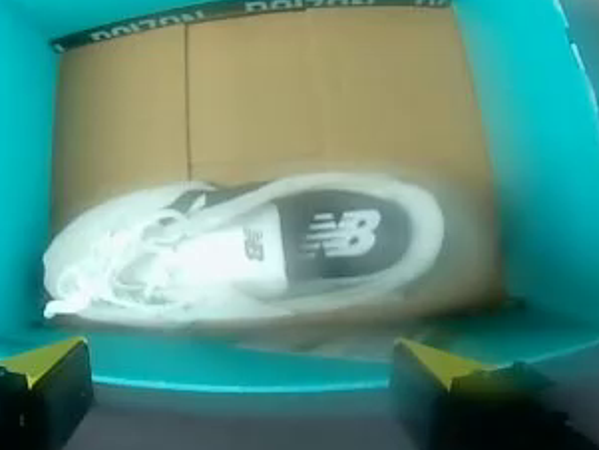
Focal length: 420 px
* **the shoe at (182, 253) width estimate:** 3 inches.
